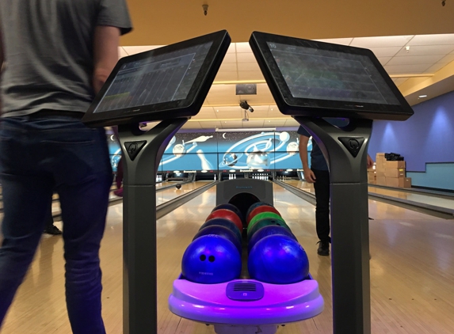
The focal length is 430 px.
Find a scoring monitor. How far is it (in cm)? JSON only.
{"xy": [327, 79], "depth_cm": 144.3}
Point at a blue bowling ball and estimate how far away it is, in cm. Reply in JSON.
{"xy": [211, 260], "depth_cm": 156.2}
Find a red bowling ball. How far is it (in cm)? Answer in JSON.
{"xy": [227, 216], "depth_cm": 248.8}
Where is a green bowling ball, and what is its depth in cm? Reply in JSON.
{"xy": [266, 224], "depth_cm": 214.1}
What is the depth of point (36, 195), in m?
1.36
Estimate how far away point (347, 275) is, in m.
1.36
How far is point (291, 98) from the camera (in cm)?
134.9
